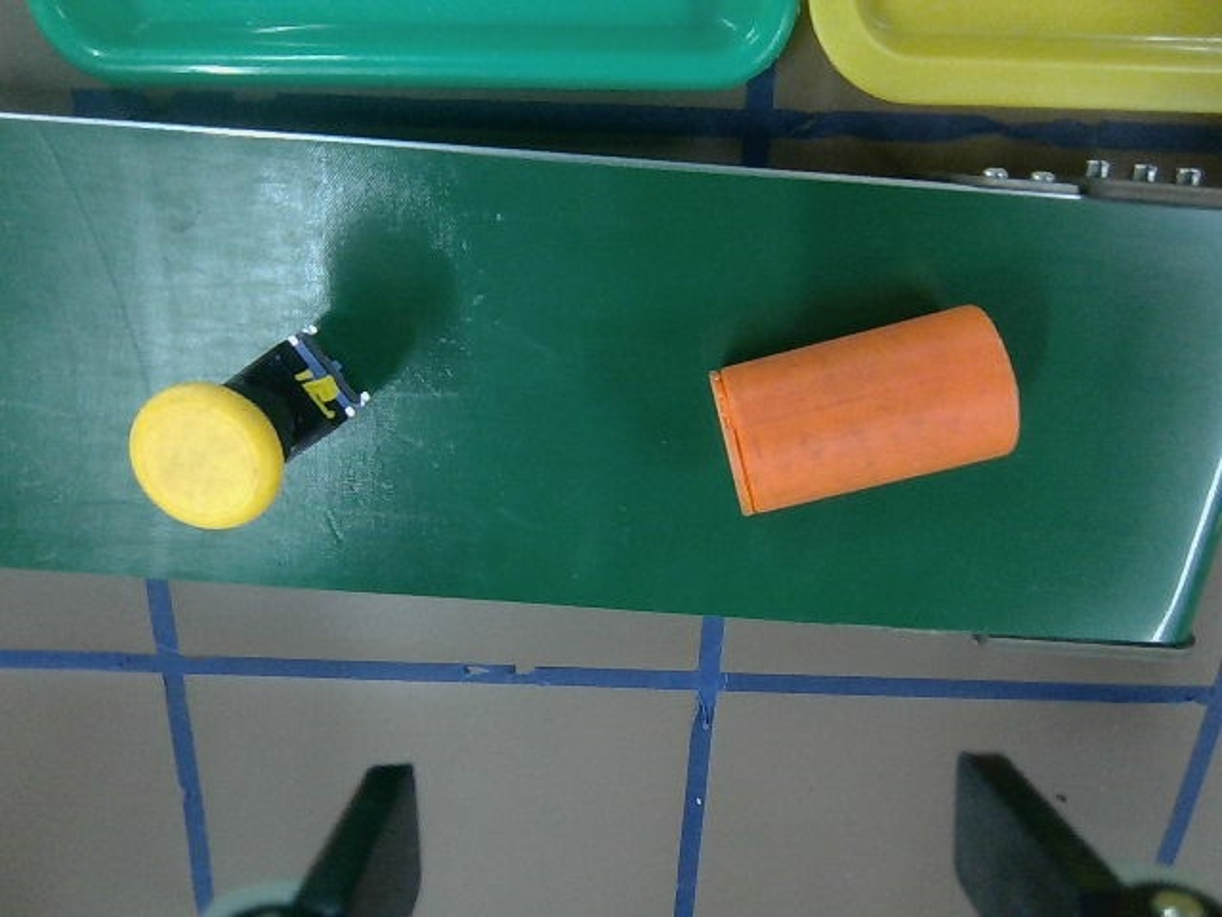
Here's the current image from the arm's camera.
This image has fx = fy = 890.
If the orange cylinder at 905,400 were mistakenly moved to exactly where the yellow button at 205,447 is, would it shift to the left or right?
Left
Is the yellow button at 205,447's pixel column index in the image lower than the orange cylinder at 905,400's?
Yes
